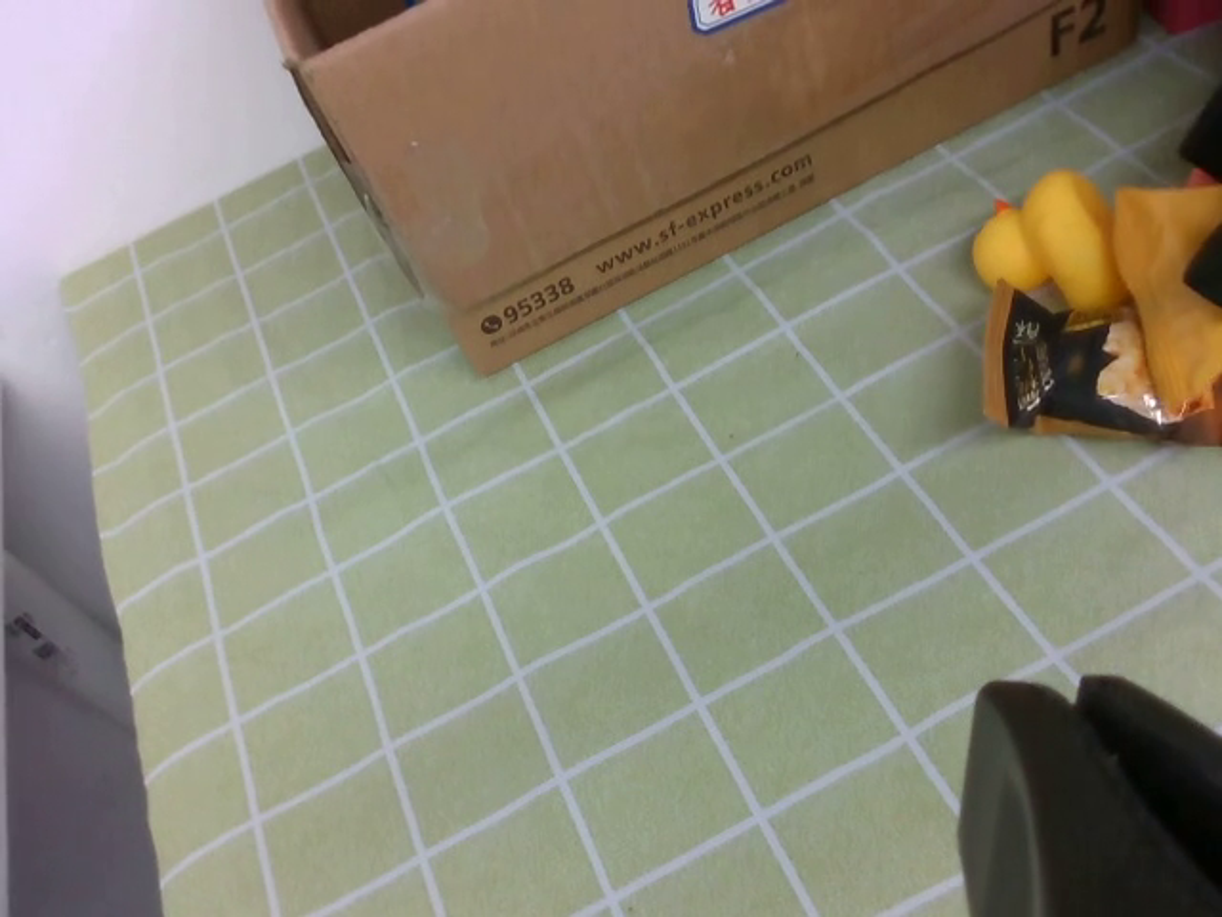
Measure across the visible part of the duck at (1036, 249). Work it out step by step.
Actual size ≈ 4.9 cm
Endpoints: (975, 262), (1112, 234)
Size in pixels = √((1112 − 975)² + (262 − 234)²) = 140 px
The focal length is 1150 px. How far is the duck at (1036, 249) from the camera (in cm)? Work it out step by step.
Depth = focal length × actual size / size in pixels = 1150 × 4.9 / 140 = 40.2 cm
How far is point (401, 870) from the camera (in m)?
0.359
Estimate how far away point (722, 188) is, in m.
0.450
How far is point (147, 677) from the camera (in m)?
0.435
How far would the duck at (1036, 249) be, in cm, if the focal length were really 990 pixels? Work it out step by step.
Depth = focal length × actual size / size in pixels = 990 × 4.9 / 140 = 34.6 cm
